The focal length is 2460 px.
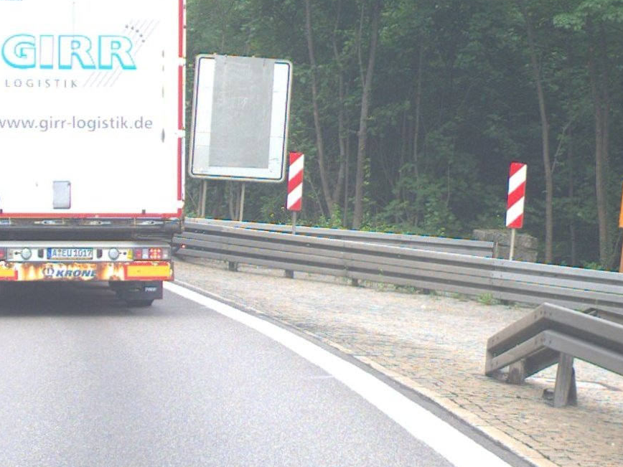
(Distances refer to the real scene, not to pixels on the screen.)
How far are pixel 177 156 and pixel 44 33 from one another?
6.48 feet

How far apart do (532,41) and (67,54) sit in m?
30.5

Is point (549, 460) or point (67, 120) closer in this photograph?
point (549, 460)

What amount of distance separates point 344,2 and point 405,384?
42.3 m

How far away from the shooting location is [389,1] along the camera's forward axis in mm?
53252

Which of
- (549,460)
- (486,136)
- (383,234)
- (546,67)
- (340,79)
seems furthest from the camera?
(486,136)

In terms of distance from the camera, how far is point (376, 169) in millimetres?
57959

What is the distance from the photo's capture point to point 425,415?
1623 cm

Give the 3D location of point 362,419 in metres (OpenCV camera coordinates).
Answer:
(0.33, 1.21, 16.06)

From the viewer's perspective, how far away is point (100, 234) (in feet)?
101

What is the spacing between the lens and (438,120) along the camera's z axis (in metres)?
66.5

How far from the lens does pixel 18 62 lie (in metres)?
26.8

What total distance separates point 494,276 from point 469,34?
20.5 meters

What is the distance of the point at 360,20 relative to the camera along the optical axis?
55241mm

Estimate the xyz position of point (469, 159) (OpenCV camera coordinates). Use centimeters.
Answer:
(392, -182, 6126)

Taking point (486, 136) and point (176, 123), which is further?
point (486, 136)

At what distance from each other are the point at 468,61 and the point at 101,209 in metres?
40.0

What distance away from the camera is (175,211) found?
27161 mm

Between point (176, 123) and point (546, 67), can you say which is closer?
point (176, 123)

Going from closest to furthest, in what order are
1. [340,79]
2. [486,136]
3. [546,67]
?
[340,79] → [546,67] → [486,136]

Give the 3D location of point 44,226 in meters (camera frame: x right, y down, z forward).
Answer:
(-2.95, -0.08, 27.09)

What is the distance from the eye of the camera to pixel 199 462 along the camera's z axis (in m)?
13.6

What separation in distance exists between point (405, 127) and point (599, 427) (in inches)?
1713
